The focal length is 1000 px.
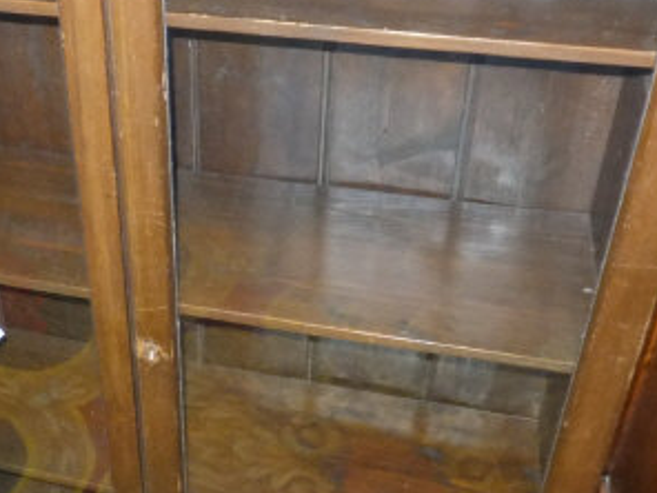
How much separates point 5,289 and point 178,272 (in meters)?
0.52

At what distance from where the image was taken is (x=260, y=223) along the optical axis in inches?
53.5

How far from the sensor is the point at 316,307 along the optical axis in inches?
49.2

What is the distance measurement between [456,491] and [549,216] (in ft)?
1.45

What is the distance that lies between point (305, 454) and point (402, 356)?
0.70 feet

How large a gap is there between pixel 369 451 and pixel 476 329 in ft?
1.35

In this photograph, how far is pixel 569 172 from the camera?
133 centimetres

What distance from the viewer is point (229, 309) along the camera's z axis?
1.23 meters

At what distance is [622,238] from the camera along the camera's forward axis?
1.03 m

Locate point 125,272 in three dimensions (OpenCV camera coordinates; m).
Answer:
(-0.24, 0.03, 1.16)

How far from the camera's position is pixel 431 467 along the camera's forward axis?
1.56 metres

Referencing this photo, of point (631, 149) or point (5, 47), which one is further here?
point (5, 47)

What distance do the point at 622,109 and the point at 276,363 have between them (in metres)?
0.71

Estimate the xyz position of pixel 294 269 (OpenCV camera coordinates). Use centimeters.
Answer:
(-5, 3, 130)

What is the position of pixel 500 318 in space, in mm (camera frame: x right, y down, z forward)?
(204, 85, 1249)

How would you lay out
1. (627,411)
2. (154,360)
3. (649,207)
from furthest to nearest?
(627,411)
(154,360)
(649,207)

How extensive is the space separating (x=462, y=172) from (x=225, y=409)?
0.54 m

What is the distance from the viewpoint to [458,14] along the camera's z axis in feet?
3.22

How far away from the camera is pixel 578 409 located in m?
1.19

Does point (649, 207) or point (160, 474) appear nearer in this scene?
point (649, 207)

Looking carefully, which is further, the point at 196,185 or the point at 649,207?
the point at 196,185

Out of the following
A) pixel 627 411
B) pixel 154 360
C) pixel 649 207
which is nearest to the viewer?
pixel 649 207

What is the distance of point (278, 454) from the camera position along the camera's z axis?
1552mm
